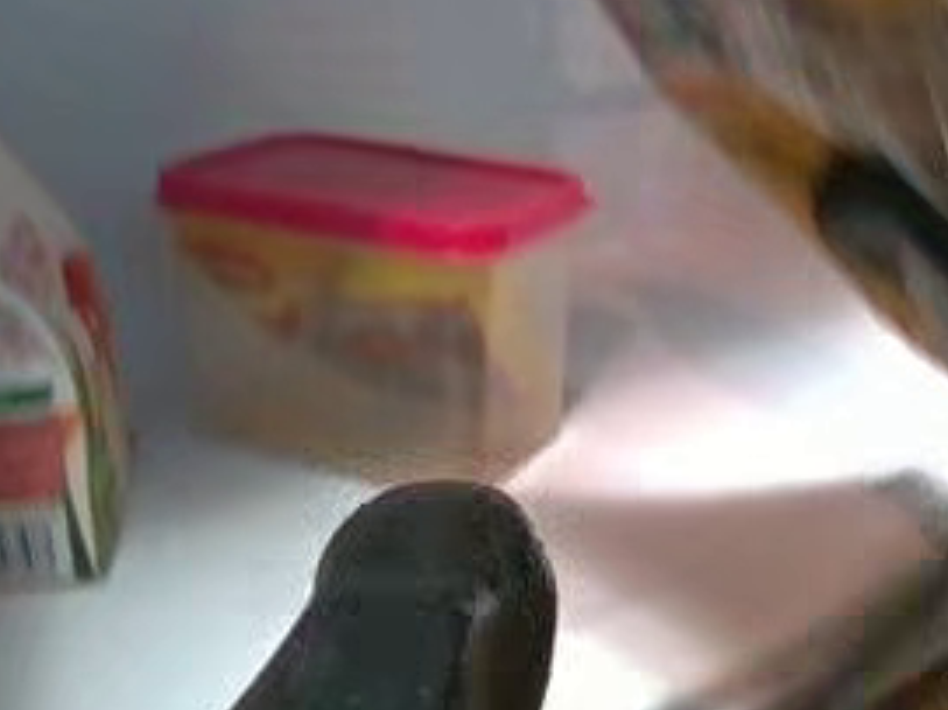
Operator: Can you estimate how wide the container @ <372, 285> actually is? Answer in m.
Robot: 0.091 m
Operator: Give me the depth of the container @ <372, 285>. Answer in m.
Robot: 0.316 m
